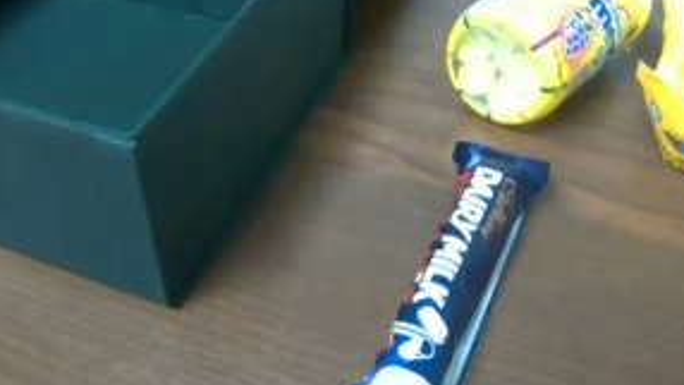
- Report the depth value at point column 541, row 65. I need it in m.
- About 0.320m.
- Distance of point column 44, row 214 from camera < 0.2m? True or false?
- False.
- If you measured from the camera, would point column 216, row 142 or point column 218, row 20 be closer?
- Point column 216, row 142.
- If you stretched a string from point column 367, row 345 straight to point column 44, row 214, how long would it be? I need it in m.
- About 0.121m.
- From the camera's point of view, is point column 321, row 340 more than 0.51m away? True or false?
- False.
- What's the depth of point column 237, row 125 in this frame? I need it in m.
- About 0.286m.
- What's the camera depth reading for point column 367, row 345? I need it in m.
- About 0.268m.
